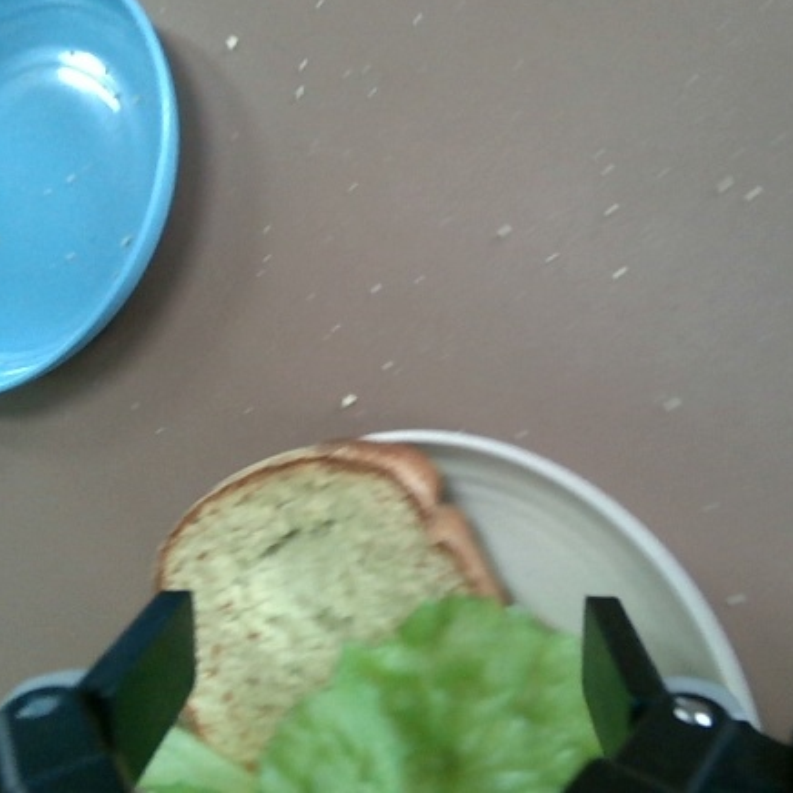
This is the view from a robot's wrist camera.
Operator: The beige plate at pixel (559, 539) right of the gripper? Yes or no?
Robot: Yes.
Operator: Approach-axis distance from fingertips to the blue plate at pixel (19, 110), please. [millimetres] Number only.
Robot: 188
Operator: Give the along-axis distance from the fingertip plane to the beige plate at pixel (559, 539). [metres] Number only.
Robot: 0.056
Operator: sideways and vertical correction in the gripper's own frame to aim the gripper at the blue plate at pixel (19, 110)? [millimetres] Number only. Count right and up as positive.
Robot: [-188, 158]
